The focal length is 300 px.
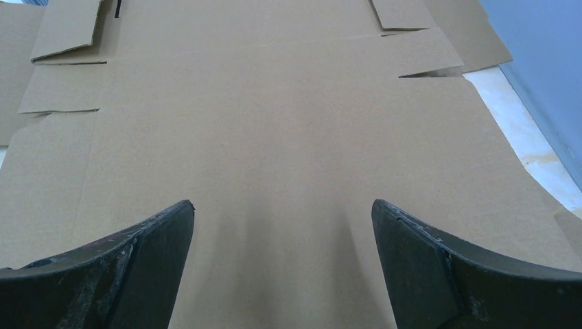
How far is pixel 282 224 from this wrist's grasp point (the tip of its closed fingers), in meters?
0.045

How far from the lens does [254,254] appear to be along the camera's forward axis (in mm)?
181

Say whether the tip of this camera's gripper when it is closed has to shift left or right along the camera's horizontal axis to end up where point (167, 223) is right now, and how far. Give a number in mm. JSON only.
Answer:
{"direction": "left", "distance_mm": 44}

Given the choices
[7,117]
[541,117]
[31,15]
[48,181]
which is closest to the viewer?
[48,181]

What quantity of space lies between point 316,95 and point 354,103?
0.032 metres

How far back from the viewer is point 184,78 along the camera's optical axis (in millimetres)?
256

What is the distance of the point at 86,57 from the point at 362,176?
26.5 centimetres

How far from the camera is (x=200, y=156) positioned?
21.6cm

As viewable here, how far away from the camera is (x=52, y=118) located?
0.232 m

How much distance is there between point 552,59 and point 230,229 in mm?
351

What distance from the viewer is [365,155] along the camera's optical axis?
0.218 meters

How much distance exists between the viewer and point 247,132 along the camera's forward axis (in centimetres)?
22.7

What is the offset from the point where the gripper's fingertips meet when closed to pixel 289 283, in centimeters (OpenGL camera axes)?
(0.3, -4.8, -2.4)

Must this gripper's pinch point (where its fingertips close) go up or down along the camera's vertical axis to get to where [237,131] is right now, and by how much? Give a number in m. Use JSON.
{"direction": "up", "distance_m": 0.047}

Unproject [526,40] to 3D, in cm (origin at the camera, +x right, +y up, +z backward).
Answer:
(25.5, 13.7, -31.8)

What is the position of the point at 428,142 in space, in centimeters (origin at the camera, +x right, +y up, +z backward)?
(10.4, 1.8, -22.5)

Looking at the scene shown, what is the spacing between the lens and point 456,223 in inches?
7.54

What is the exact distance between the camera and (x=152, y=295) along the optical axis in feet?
0.334

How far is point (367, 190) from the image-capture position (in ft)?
0.667

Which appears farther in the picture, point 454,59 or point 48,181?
point 454,59

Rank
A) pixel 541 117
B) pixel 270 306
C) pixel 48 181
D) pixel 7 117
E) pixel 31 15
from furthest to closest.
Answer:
pixel 31 15 → pixel 541 117 → pixel 7 117 → pixel 48 181 → pixel 270 306

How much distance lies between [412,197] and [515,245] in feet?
0.222

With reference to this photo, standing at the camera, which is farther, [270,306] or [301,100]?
[301,100]

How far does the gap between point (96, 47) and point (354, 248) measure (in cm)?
28.7

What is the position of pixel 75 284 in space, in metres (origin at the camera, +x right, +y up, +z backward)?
(-0.048, -0.026, -0.065)

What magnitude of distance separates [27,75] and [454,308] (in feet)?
1.201

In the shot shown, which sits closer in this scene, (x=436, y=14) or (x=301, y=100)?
(x=301, y=100)
